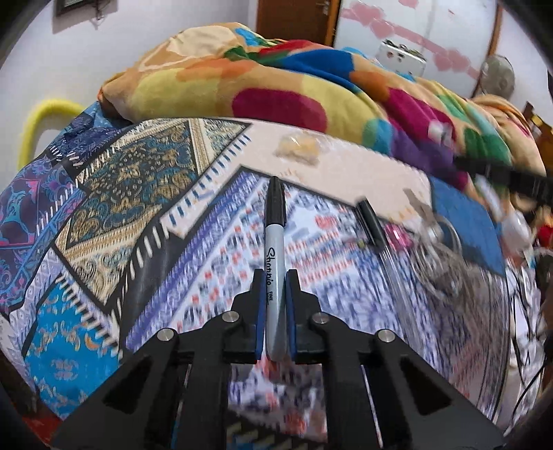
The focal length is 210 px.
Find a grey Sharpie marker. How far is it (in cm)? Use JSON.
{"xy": [275, 239], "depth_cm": 13.2}
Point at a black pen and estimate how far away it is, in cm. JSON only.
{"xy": [372, 225], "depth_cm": 14.7}
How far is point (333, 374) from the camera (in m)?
0.050
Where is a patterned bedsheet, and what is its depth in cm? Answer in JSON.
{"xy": [138, 215], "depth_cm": 14.8}
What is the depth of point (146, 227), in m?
0.141
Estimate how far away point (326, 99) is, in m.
0.254
